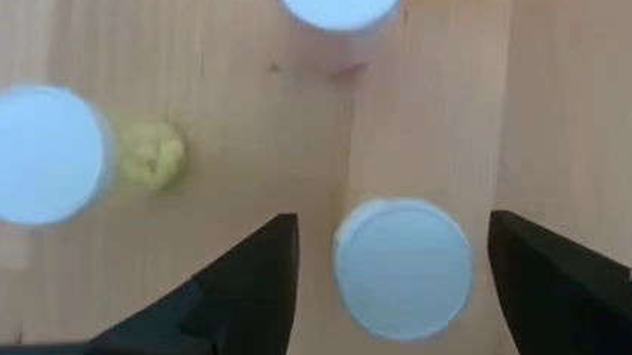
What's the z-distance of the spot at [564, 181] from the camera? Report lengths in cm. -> 14.9
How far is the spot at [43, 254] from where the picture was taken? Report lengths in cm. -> 15.2
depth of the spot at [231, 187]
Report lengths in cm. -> 15.0
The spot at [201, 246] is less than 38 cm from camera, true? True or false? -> True
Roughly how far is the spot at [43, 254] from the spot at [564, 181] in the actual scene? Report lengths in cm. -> 16.0
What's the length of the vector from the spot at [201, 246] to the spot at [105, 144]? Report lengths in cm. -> 6.7
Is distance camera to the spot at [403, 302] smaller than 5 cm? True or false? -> False
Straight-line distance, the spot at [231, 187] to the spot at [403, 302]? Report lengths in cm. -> 7.6
